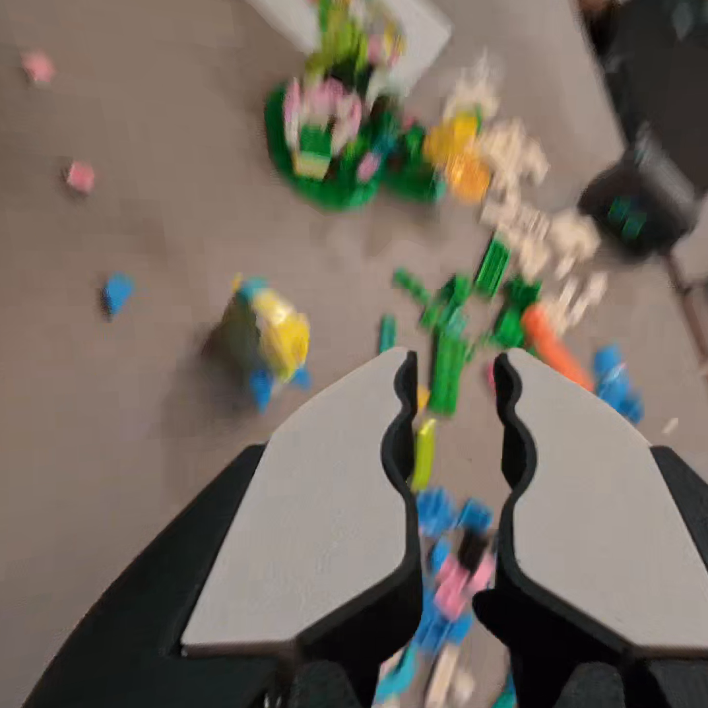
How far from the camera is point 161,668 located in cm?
6.5

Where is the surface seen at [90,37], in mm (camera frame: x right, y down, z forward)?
(-115, -144, 286)

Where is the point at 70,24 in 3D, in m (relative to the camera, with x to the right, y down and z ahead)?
(-0.122, -0.148, 0.285)

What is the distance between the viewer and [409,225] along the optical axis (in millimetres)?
330

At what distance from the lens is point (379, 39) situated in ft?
1.23

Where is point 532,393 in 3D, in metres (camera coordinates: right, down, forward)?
(0.037, 0.008, 0.103)

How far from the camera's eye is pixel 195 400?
245 millimetres

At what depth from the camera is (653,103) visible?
543mm

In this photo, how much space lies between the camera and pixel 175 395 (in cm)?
24.3

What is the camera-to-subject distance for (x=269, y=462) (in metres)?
0.10

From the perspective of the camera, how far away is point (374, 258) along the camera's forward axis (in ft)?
1.02

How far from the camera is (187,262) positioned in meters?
0.27
